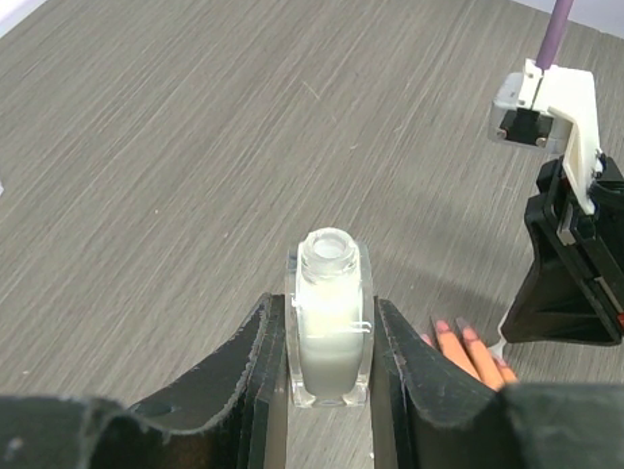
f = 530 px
### Need depth of the spot at pixel (361, 270) from the camera. Report lengths in millimeters. Use a full sentence.
The spot at pixel (361, 270) is at a depth of 124 mm.

### distance the spot at pixel (535, 153) and the spot at pixel (39, 437)
Report lengths in millimeters. Use a full sentence.
distance from the spot at pixel (535, 153) to the spot at pixel (39, 437) is roughly 507 mm

### What is the true 3D distance from the spot at pixel (187, 129) to the spot at pixel (307, 220)? Report lengths in millimeters. Use a full sentence.
Going straight from the spot at pixel (187, 129) to the spot at pixel (307, 220) covers 149 mm.

### How far away does the spot at pixel (53, 120) sit from the point where this was shot? Report lengths in millimeters. Use a full sentence.
Relative to the camera, the spot at pixel (53, 120) sits at a depth of 501 mm.

